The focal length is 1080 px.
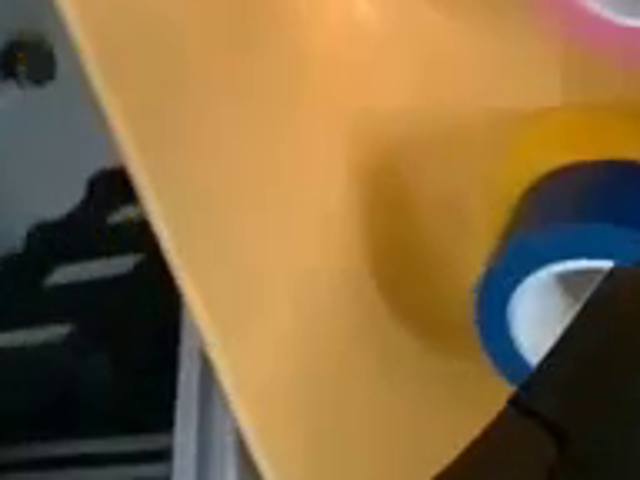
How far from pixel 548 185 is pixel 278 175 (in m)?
0.061

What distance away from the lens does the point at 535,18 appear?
250 millimetres

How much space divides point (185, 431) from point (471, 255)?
8.2 cm

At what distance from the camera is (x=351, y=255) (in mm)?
276

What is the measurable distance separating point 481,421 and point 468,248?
0.150 ft

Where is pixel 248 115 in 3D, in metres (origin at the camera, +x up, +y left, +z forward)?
(0.028, 0.014, 0.247)

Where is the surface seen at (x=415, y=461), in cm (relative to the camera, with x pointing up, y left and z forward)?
(-5.5, -2.5, 27.8)

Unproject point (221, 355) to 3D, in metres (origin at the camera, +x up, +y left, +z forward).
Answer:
(-0.024, 0.019, 0.246)

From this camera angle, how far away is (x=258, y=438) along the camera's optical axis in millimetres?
256

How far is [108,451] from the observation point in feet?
1.382

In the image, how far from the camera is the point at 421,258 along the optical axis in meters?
0.289

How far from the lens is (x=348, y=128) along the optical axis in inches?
10.84

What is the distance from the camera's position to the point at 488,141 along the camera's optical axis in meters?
0.272

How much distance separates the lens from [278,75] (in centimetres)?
25.5

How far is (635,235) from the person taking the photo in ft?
0.710
